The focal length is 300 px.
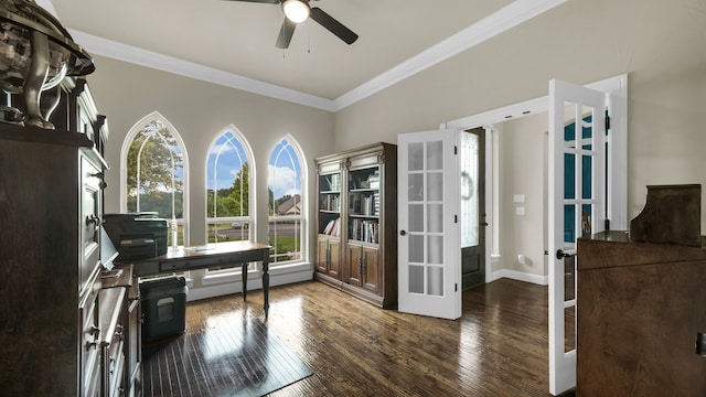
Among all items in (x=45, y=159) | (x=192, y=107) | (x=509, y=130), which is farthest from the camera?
(x=509, y=130)

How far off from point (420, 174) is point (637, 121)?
1.81 m

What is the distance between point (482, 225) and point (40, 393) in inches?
183

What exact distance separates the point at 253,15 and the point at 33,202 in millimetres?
2684

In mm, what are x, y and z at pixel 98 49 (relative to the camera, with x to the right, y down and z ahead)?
(-2760, -1623, 3223)

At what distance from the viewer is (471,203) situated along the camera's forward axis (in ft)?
14.4

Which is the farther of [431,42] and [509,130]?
[509,130]

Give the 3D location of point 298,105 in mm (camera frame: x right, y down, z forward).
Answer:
(-879, -1500, 4777)

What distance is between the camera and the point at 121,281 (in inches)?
65.6

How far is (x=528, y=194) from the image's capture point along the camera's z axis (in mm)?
4598

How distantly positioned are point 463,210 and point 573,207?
2016 millimetres

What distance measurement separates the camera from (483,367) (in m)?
2.29

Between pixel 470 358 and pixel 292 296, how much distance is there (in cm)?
239

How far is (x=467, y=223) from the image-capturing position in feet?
14.3

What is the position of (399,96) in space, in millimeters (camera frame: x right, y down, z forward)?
(627, -1364, 3969)

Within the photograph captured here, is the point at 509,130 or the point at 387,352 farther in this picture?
the point at 509,130

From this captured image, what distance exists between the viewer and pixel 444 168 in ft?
10.6

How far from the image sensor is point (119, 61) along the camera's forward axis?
3.37 metres

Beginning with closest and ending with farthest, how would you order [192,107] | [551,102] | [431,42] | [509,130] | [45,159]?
[45,159]
[551,102]
[431,42]
[192,107]
[509,130]

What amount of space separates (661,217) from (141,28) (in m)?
4.34

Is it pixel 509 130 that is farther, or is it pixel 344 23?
pixel 509 130

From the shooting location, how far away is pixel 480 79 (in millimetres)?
3039

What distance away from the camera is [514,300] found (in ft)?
12.4
